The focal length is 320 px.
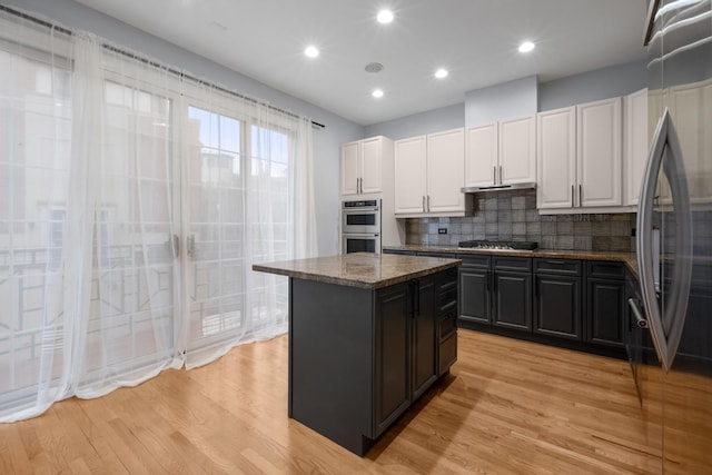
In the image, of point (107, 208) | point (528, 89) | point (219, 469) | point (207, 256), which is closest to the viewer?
point (219, 469)

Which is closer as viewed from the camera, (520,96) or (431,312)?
(431,312)

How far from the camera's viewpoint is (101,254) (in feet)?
7.57

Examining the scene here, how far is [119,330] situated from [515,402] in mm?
2882

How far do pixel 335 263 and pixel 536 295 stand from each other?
7.21ft

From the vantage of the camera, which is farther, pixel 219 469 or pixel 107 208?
pixel 107 208

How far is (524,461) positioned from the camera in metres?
1.61

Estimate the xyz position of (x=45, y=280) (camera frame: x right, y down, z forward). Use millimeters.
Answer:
(-2008, 280, 2078)

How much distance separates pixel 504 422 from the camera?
1.94 metres

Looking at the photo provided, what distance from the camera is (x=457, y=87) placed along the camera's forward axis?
3.77 metres

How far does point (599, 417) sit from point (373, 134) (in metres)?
4.39

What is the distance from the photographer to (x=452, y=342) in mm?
2469

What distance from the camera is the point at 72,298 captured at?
2.16 m

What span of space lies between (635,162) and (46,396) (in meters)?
4.91

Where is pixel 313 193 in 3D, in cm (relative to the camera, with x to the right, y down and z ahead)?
(-53, -55, 400)

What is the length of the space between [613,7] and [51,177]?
4.12 m

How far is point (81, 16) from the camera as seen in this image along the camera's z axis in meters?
2.29

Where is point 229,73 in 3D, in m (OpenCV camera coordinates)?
(-1.29, -1.67, 3.28)

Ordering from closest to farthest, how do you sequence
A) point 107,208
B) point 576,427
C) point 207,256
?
1. point 576,427
2. point 107,208
3. point 207,256

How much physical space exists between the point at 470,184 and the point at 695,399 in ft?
11.1

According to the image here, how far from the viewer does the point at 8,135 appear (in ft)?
6.35

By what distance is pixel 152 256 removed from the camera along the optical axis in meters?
2.59

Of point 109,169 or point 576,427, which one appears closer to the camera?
point 576,427
